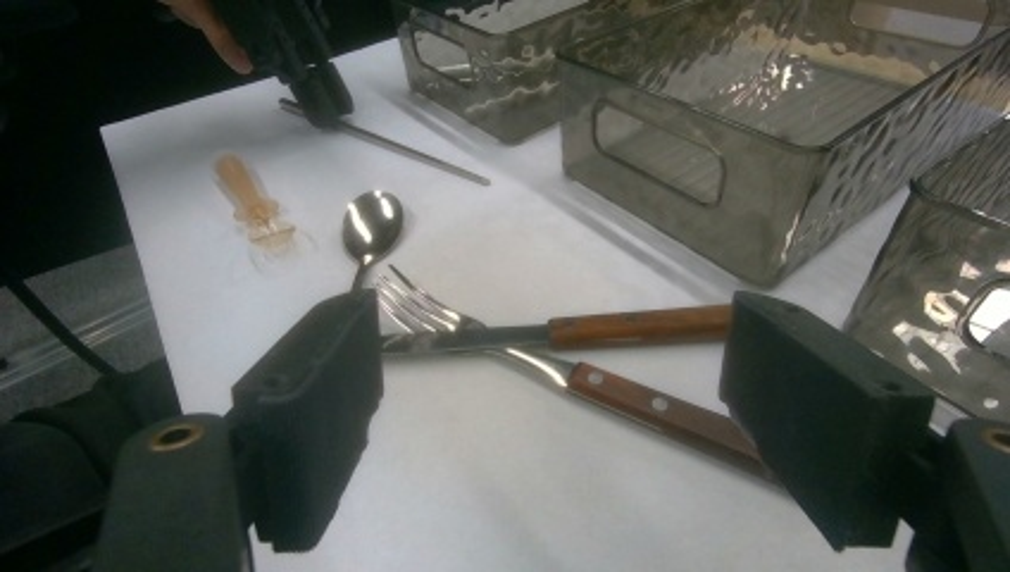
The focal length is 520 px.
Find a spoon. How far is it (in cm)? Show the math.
Location: (372, 220)
Edges: (344, 240), (396, 240)
Apparent size = 396 - 344 = 52 px
Physical size ≈ 3.0 cm
Depth = focal length * physical size / apparent size = 520 * 3.0 / 52 = 30.0 cm
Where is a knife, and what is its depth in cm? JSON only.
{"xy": [677, 325], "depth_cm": 22.4}
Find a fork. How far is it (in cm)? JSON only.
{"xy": [670, 415], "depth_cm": 19.3}
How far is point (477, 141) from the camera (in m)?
0.374
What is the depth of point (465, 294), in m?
0.265
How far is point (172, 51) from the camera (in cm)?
104.0
